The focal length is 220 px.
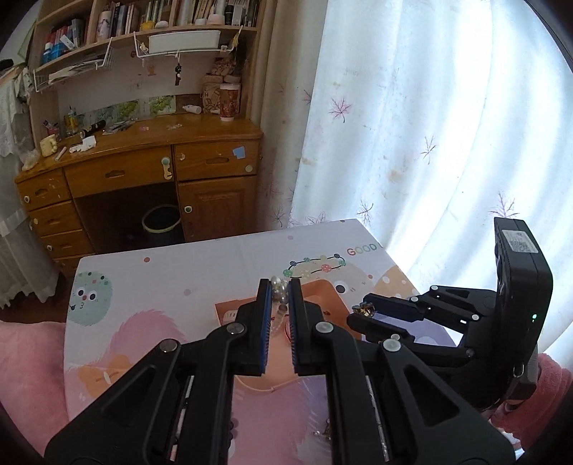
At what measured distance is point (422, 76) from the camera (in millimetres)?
269

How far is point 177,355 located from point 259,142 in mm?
854

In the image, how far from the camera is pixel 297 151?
23.69 inches

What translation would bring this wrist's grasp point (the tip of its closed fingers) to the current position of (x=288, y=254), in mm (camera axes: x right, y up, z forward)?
(16, -24, 299)

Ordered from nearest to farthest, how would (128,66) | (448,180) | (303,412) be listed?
(303,412)
(448,180)
(128,66)

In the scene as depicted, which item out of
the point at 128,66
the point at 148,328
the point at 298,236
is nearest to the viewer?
the point at 148,328

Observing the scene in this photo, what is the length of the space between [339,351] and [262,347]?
0.03 metres

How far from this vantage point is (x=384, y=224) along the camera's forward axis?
1.529 feet

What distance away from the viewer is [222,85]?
2.647 ft

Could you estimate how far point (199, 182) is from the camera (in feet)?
2.73

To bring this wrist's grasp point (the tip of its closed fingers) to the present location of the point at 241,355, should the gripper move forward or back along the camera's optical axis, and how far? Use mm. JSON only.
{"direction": "back", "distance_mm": 66}

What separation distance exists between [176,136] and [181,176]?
0.16 metres

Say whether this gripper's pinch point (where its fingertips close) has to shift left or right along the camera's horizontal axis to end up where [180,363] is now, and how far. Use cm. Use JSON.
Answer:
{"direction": "left", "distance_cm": 3.3}

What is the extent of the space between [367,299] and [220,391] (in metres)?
0.17

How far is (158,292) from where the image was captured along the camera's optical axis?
1.040 ft

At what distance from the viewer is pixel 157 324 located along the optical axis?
273 millimetres

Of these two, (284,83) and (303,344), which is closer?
(303,344)

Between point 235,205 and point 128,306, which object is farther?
point 235,205

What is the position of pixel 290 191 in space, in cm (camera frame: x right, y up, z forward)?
(2.9, 10.4, 67.8)

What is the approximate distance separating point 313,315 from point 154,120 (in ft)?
3.86

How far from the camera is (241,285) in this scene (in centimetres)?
35.8

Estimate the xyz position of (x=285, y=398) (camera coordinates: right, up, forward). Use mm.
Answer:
(7, -229, 223)

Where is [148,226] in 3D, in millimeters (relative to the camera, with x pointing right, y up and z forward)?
(-717, -9, 1042)

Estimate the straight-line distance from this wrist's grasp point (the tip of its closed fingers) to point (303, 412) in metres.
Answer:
0.23

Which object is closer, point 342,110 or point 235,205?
point 342,110

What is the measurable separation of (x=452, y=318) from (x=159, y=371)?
0.651ft

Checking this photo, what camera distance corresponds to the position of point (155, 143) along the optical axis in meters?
0.66
